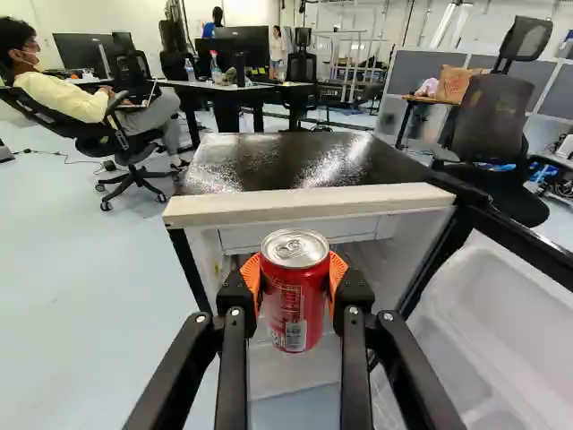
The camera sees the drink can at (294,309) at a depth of 19 centimeters.
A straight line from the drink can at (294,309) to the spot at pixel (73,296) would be 143 centimeters long.
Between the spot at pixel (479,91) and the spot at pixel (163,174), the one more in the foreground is the spot at pixel (479,91).
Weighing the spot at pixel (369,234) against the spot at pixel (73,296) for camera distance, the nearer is the spot at pixel (369,234).
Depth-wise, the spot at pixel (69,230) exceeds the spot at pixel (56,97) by 42 centimeters.
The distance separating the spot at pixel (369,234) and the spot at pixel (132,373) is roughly 100 centimeters.
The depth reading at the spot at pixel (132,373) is 79 centimeters.
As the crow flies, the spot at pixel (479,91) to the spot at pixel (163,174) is 237 centimeters.
